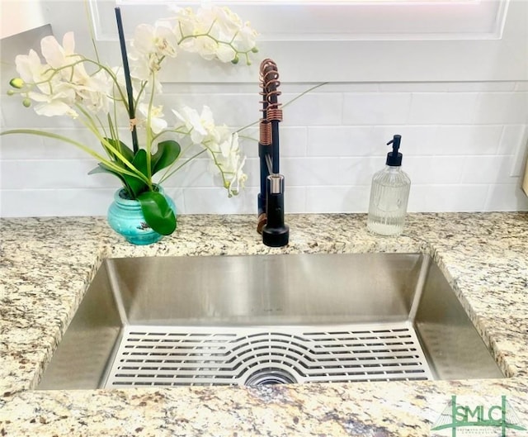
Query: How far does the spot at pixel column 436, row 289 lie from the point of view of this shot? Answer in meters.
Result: Somewhere near 1.30 meters.
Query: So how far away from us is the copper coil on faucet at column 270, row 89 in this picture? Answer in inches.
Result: 46 inches.
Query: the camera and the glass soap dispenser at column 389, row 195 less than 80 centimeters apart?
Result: No
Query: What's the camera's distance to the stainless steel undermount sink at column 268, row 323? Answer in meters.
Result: It's about 1.37 meters away.
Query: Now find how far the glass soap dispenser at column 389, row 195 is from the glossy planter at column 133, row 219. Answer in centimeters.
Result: It comes to 52 centimeters.
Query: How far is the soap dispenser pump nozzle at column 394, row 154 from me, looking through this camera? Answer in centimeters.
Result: Roughly 125 centimeters from the viewpoint.
